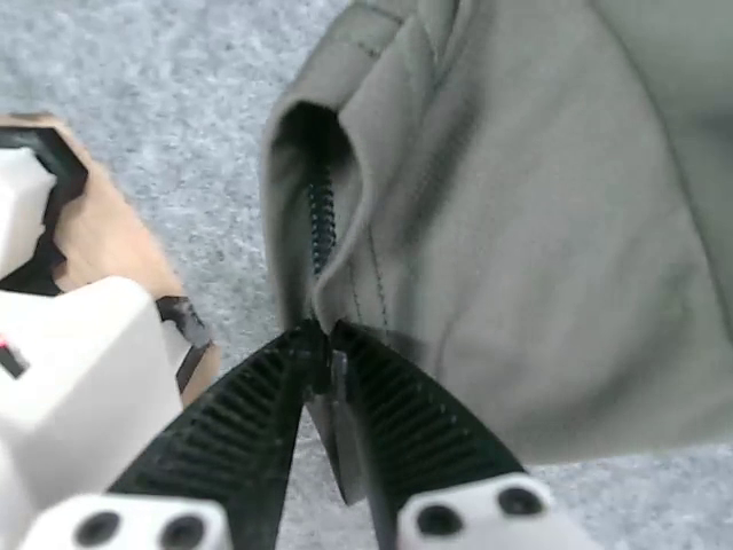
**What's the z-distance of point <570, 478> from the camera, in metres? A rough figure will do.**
Approx. 0.16 metres.

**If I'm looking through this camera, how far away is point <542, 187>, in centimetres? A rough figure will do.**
Approx. 12 centimetres.

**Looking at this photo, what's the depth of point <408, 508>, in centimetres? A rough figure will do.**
Approx. 8 centimetres.

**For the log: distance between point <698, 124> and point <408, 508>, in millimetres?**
Approx. 93 millimetres.

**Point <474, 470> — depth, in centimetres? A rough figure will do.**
Approx. 9 centimetres.

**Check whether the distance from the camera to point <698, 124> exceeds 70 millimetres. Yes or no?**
Yes.

